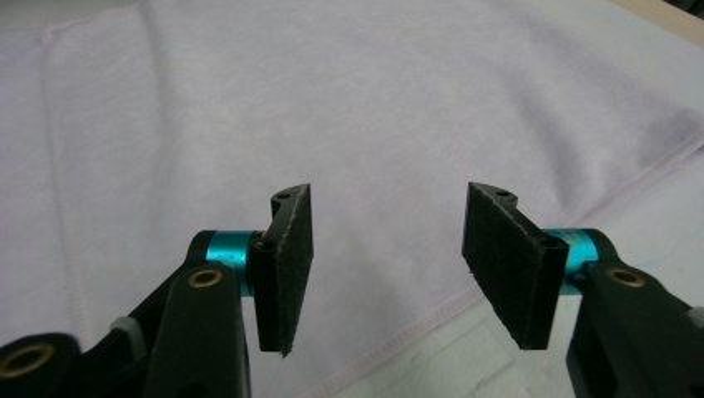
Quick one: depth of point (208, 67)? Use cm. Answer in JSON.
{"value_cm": 26.8}
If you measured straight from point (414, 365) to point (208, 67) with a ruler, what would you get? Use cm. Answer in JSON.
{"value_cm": 24.5}
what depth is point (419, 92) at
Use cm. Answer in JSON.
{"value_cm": 24.3}
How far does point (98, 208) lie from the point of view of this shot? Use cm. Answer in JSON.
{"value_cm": 20.3}
